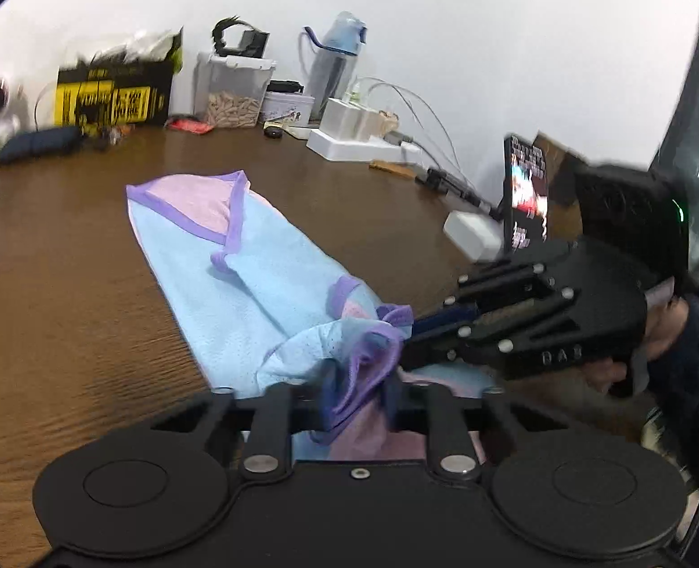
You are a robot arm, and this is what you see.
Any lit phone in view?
Yes.

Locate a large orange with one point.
I can't see the large orange here.

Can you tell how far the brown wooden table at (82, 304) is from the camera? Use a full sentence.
The brown wooden table at (82, 304) sits 16.6 cm from the camera.

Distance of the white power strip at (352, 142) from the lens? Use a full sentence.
The depth of the white power strip at (352, 142) is 49.7 cm.

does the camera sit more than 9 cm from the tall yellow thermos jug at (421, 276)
I don't see a tall yellow thermos jug.

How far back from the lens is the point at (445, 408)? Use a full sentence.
The depth of the point at (445, 408) is 8.5 cm.

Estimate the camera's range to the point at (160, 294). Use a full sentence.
Relative to the camera, the point at (160, 294) sits at a depth of 19.7 cm.

